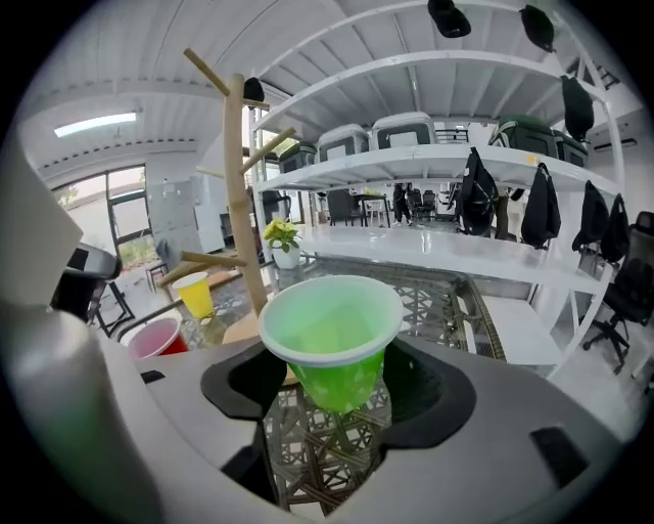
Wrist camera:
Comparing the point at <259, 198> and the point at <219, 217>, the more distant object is the point at <219, 217>.
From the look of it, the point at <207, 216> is 112.3 inches from the camera.
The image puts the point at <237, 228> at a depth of 5.6 inches.
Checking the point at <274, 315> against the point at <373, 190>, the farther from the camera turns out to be the point at <373, 190>.
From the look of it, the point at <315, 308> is 3.9 inches from the camera.
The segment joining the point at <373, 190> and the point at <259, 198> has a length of 103.2 inches.
